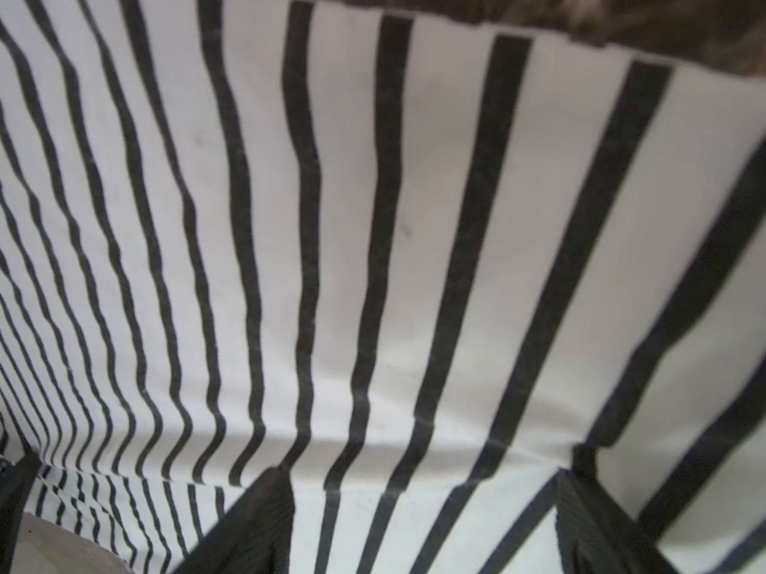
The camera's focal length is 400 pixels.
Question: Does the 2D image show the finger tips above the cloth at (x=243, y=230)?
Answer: no

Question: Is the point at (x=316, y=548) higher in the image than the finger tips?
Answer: no

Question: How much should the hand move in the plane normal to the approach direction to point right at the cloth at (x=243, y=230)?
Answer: 47mm to the left / 48mm up

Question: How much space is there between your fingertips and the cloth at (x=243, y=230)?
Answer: 74mm

